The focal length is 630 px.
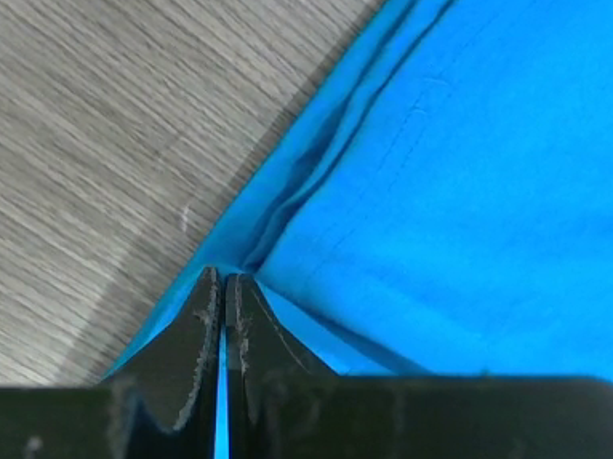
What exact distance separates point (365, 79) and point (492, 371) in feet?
0.353

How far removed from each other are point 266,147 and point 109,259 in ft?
0.176

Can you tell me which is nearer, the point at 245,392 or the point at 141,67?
the point at 245,392

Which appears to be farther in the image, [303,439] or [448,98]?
[448,98]

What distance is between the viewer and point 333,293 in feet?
0.622

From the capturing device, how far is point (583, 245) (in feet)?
0.690

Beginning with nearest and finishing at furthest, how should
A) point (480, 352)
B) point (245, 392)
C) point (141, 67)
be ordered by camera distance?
1. point (245, 392)
2. point (141, 67)
3. point (480, 352)

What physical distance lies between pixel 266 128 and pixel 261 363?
0.095m

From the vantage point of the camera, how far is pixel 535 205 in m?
0.201

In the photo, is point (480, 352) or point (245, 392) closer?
point (245, 392)

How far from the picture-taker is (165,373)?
0.085 metres

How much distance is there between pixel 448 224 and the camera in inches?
7.64

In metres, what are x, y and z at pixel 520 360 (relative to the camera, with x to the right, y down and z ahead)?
(0.070, 0.043, 0.217)

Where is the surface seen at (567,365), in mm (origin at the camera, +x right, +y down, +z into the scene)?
(88, 46, 223)

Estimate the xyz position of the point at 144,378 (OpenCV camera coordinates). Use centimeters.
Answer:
(-2.2, 2.0, 8.3)

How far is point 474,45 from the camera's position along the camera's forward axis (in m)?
0.178

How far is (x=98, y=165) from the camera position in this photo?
0.163m

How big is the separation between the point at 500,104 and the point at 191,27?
0.091 metres

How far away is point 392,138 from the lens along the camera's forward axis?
180 mm

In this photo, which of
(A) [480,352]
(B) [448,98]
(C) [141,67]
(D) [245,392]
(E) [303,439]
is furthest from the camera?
(A) [480,352]

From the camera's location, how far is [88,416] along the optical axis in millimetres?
32

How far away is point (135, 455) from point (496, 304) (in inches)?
7.29
